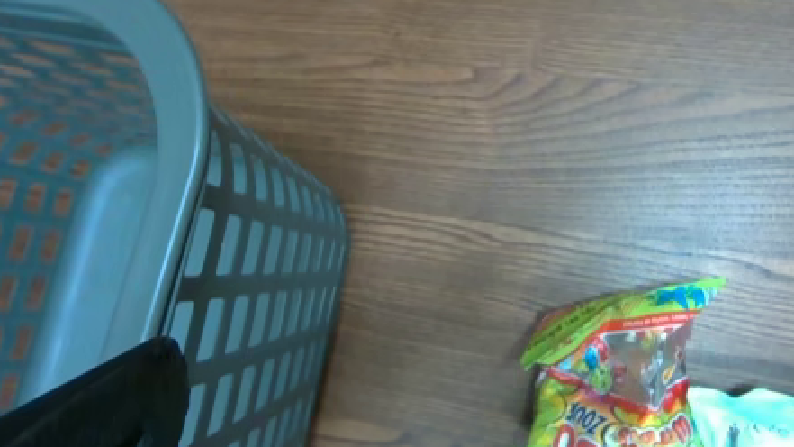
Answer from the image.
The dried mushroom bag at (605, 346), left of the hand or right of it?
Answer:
right
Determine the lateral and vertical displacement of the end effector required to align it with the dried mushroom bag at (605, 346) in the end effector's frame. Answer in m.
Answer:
right by 0.078 m, then down by 0.204 m
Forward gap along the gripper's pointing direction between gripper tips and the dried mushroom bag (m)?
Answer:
0.222 m
